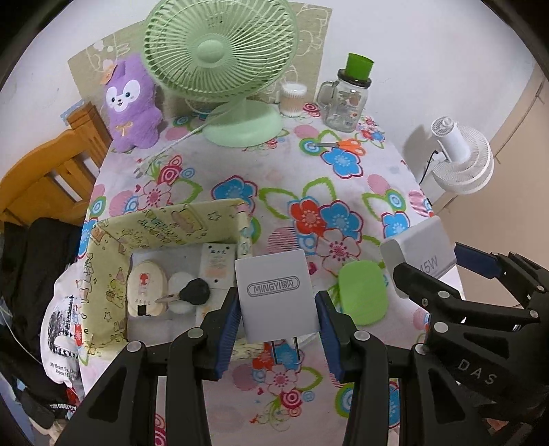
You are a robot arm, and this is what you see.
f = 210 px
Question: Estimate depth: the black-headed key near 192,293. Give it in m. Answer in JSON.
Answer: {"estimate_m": 0.225}

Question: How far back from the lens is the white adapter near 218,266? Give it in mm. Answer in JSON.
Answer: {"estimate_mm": 250}

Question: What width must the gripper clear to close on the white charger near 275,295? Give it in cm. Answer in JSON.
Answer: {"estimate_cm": 3.7}

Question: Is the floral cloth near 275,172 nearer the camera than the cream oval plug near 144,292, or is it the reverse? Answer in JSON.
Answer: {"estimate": "cream oval plug"}

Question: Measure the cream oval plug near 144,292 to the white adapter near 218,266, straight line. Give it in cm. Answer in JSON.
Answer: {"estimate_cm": 11.1}

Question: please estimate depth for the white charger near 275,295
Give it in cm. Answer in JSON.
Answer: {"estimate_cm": 10.4}

